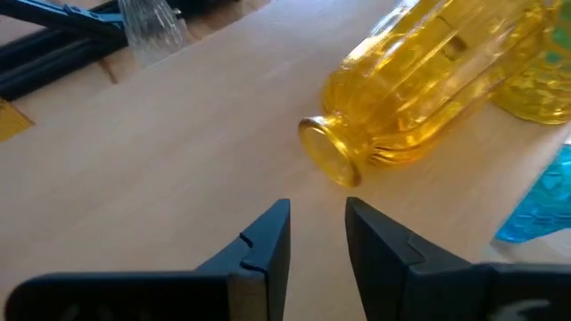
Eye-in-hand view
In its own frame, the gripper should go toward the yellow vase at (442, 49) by six centimetres right and six centimetres up.
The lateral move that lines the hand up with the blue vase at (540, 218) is nineteen centimetres right.
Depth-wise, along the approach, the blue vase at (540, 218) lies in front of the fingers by eleven centimetres.
